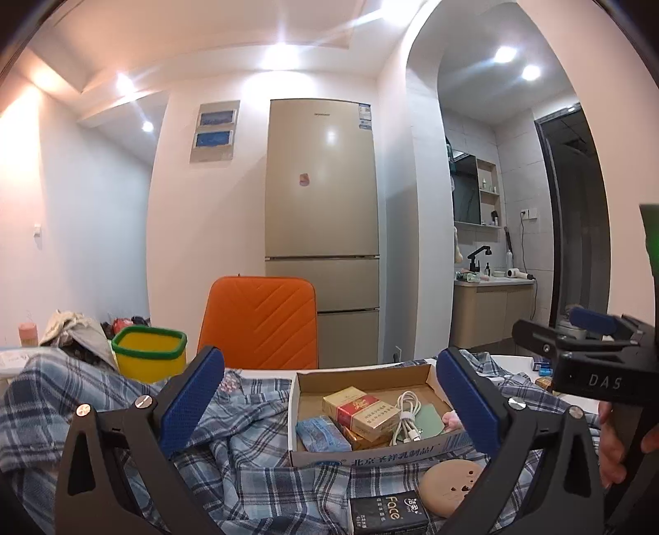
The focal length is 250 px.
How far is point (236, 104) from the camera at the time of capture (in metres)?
1.455

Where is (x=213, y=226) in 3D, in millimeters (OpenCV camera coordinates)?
(-743, -316, 1509)

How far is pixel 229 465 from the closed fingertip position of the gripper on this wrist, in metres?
0.203

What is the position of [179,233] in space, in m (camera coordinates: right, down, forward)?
(-0.994, -0.276, 1.474)

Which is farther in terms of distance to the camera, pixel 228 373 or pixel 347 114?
pixel 347 114

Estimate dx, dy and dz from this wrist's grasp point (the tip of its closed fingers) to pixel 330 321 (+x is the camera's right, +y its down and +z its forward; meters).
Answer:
(0.013, 0.178, 1.004)

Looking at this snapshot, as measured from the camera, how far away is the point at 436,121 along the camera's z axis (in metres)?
1.242

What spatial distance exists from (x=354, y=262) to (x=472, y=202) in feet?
4.217

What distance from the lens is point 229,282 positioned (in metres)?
0.717

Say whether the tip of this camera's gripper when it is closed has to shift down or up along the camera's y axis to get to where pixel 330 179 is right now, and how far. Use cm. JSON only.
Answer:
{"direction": "up", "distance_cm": 47.1}

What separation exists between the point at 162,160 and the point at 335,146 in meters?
1.290

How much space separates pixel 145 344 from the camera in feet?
1.224

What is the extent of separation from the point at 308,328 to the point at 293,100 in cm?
109.2

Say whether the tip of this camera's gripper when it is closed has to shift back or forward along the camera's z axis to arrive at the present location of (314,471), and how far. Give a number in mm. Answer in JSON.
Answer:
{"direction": "forward", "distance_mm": 68}

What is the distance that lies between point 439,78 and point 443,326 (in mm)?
1814

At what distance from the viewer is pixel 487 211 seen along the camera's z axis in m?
1.790

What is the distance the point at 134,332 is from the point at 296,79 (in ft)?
6.507

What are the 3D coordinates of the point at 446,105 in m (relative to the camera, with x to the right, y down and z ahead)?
(1.041, -1.493, 1.685)

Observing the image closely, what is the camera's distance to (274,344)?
2.168 ft

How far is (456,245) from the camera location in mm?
1338

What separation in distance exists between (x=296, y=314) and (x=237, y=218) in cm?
110.6

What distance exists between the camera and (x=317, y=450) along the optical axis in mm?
225

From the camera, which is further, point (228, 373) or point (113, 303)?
point (113, 303)

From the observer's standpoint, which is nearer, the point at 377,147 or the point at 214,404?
the point at 214,404

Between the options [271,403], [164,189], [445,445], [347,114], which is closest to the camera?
[445,445]

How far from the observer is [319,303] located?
112.2cm

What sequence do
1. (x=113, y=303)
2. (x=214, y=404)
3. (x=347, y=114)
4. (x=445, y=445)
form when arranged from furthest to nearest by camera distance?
1. (x=113, y=303)
2. (x=347, y=114)
3. (x=214, y=404)
4. (x=445, y=445)
